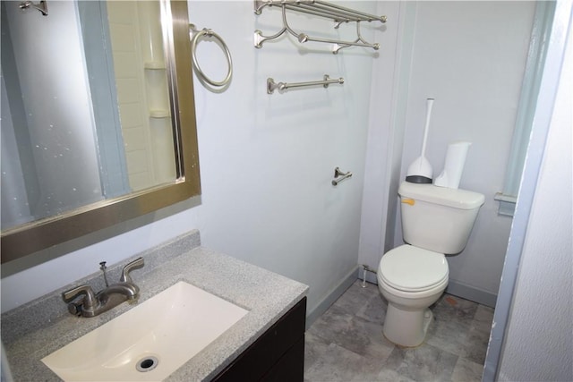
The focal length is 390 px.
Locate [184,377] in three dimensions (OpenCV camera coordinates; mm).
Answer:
(-221, 407, 838)

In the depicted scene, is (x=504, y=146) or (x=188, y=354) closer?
(x=188, y=354)

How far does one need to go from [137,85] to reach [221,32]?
380 millimetres

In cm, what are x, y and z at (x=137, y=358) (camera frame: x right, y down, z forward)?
(-42, 47, 107)

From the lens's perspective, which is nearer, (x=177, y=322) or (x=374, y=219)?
(x=177, y=322)

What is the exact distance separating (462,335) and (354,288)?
0.74m

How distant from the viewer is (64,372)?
93 centimetres

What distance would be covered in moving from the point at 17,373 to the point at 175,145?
71cm

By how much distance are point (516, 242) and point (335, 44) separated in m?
1.47

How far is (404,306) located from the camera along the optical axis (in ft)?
6.72

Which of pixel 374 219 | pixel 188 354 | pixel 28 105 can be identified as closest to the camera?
pixel 28 105

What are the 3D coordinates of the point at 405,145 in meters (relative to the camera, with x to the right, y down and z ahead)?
(0.79, -0.30, 2.56)

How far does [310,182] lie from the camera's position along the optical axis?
79.0 inches

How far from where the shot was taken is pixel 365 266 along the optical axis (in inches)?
108

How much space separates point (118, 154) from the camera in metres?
1.12

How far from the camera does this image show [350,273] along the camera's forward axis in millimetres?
2703

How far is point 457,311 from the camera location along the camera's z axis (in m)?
2.48

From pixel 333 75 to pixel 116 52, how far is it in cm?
119

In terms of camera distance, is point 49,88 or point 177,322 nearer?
point 49,88

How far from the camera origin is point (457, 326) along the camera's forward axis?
2.33 metres

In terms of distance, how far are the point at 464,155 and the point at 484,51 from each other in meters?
0.59

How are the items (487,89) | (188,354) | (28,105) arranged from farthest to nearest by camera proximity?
1. (487,89)
2. (188,354)
3. (28,105)

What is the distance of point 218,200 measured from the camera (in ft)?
4.87
